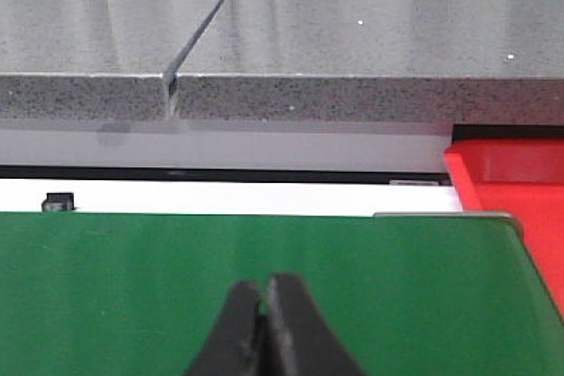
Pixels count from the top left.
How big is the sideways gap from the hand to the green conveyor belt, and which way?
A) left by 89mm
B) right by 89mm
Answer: A
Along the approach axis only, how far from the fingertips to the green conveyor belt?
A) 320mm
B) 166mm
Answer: B
